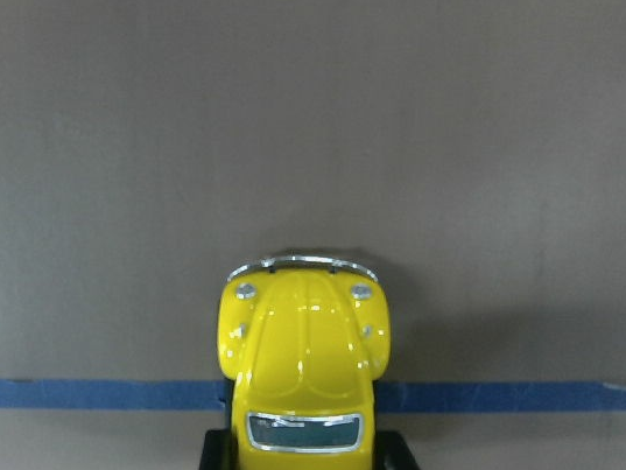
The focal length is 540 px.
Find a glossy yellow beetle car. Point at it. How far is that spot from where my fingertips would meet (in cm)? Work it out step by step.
Where the fingertips would meet: pixel (302, 463), depth ≈ 16.0 cm
Glossy yellow beetle car: pixel (302, 320), depth ≈ 13.8 cm
Ahead = object depth − fingertip depth = 13.8 − 16.0 = -2.2 cm
Right of the fingertips ≈ -0.2 cm
Down from the fingertips ≈ -4.4 cm
Straight-line distance = √(ahead² + right² + down²) = √((-2.2)² + (-0.2)² + (-4.4)²) = 4.9 cm
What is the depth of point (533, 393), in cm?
16.9
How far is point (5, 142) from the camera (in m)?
0.163
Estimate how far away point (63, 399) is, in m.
0.176
